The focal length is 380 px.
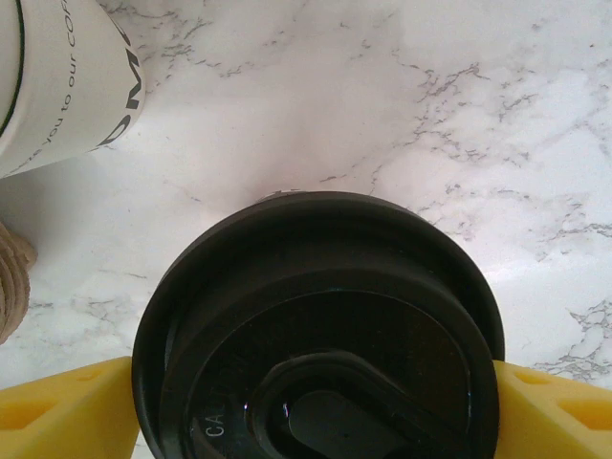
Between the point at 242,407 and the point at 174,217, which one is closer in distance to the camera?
the point at 242,407

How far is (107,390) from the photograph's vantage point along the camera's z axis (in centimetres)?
7.7

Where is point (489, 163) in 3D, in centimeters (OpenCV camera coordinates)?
(10.0, -3.8, 20.6)

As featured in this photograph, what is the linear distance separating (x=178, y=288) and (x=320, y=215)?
0.035m

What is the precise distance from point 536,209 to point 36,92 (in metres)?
0.234

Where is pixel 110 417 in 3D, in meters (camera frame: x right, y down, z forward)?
(-0.041, 0.039, 0.078)

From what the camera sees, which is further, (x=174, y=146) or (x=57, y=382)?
(x=174, y=146)

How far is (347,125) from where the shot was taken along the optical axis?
0.195m

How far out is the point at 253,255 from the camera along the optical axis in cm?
8.0

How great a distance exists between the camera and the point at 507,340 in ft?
0.775

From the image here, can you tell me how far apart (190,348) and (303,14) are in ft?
0.548

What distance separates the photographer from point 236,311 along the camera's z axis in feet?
0.235

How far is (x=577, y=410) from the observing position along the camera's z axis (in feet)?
0.227

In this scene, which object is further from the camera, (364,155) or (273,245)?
(364,155)

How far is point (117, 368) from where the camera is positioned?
0.083 meters

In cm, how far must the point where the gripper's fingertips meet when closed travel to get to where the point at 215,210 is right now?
12.7

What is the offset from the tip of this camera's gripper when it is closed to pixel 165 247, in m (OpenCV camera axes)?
(-0.076, -0.028, 0.111)

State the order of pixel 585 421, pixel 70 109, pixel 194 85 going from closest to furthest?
pixel 585 421 → pixel 70 109 → pixel 194 85

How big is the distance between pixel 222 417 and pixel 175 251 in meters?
0.137

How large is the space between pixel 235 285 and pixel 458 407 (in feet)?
0.181

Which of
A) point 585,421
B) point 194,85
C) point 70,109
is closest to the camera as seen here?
point 585,421

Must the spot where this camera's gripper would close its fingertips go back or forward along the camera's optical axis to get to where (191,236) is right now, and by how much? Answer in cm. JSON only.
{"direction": "forward", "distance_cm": 11.0}

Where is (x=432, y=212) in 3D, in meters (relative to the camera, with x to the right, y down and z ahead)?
(0.071, -0.011, 0.211)

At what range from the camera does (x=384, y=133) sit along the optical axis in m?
0.197

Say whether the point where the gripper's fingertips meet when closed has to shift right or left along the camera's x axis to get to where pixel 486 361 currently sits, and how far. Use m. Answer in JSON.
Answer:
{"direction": "right", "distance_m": 0.038}

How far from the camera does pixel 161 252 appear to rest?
0.204 metres

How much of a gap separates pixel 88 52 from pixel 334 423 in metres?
0.120
